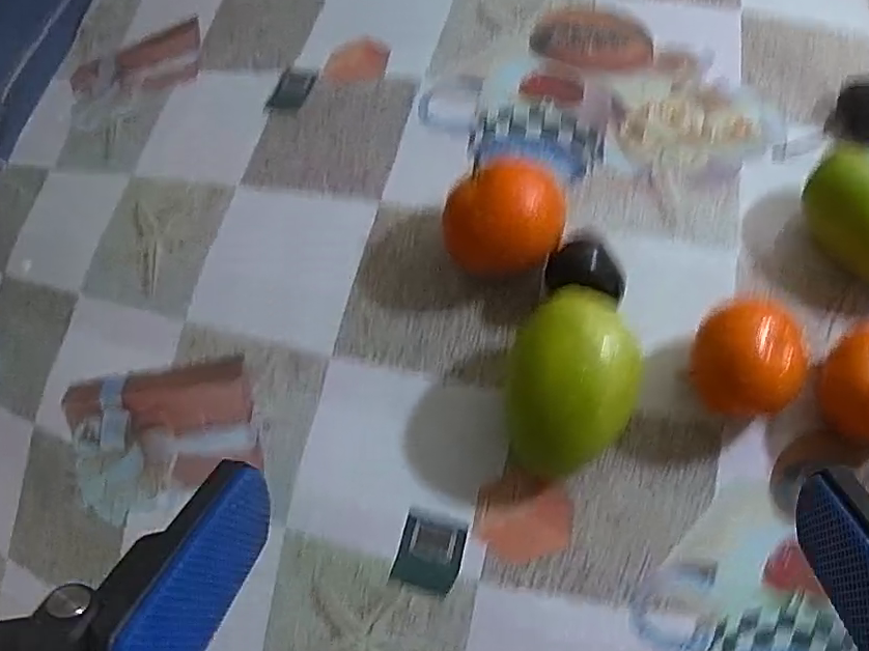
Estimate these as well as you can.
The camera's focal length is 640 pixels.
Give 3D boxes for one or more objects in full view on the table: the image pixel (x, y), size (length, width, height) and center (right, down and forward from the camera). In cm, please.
1. green mango: [573, 373], [5.0, 3.6, 3.4], [4.0, 1.9, 18.3] cm

